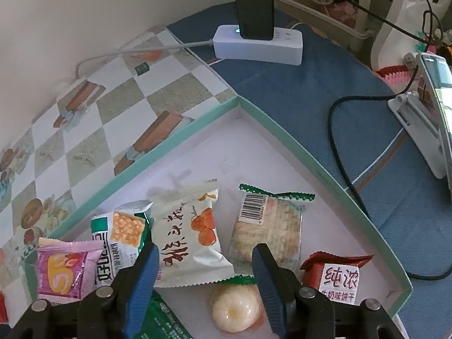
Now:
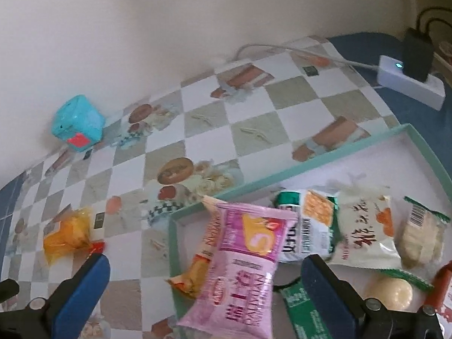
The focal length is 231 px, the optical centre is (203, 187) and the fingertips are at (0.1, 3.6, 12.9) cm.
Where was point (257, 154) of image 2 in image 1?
[85, 180]
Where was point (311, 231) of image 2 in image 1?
[120, 256]
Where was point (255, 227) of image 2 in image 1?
[56, 269]
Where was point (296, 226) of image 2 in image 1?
[107, 253]
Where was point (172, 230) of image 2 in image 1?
[29, 275]
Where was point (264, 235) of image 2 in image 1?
[62, 274]
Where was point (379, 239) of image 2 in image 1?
[191, 251]
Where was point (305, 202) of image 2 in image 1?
[114, 226]
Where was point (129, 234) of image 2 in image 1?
[14, 282]
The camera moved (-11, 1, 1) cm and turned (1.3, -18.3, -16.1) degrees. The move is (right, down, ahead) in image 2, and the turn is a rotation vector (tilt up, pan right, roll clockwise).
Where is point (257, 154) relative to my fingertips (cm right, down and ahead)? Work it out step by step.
Match in image 1: (85, 180)
Lens distortion: too large to triangulate
Depth ≈ 26.2 cm
Right of the camera ≈ 6.3 cm
Down from the camera ≈ -3.8 cm
Offset = (right, down, depth) − fingertips = (6.3, -3.8, 26.2) − (0.1, 3.6, 12.9) = (6.2, -7.4, 13.3) cm
Would the fingertips close on that exact spot? no
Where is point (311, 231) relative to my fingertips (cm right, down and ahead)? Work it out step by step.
Match in image 1: (120, 256)
Lens distortion: too large to triangulate
Depth ≈ 17.0 cm
Right of the camera ≈ 8.8 cm
Down from the camera ≈ 3.6 cm
Offset = (right, down, depth) − fingertips = (8.8, 3.6, 17.0) − (0.1, 3.6, 12.9) = (8.7, 0.0, 4.1) cm
Would the fingertips close on that exact spot? no
